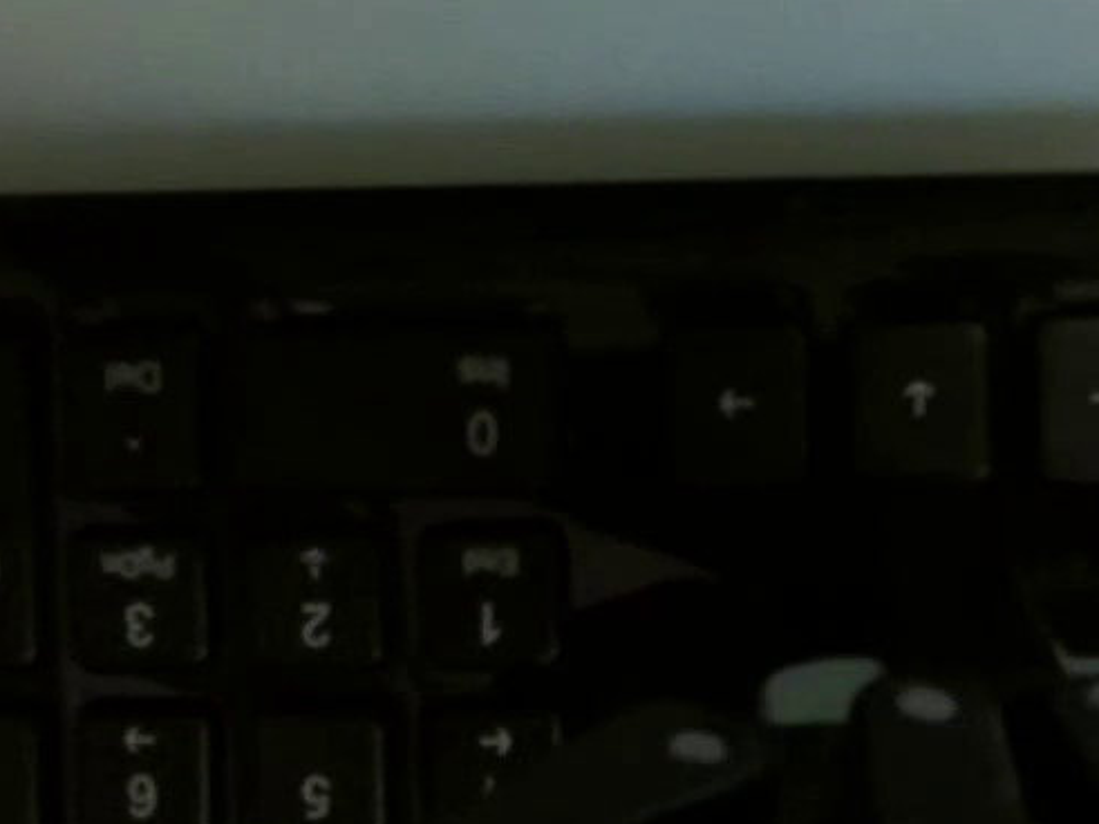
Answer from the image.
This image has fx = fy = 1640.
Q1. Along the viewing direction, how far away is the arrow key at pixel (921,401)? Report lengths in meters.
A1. 0.172

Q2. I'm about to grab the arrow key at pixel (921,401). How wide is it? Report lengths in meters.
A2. 0.014

